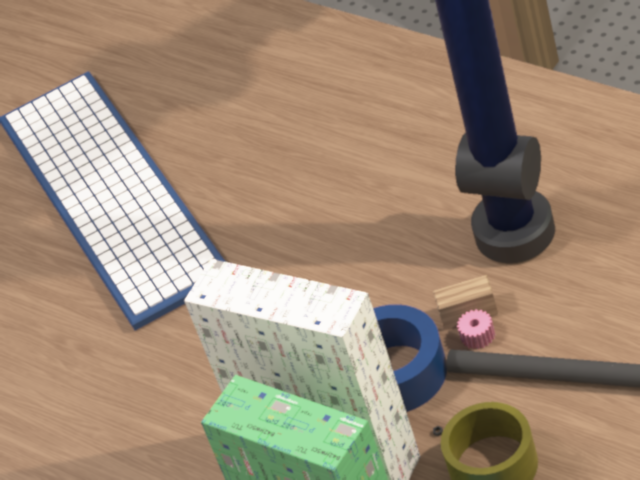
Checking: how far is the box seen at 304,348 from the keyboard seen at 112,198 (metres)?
0.59 m
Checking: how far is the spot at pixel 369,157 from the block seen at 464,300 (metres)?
0.30 m
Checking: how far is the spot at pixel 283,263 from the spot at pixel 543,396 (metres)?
0.38 m
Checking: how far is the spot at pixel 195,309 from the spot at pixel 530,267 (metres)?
0.45 m
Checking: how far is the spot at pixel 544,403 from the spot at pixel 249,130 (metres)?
0.59 m
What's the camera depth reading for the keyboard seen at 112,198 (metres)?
2.75 m
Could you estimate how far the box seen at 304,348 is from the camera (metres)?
2.23 m
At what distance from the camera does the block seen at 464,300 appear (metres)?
2.48 m
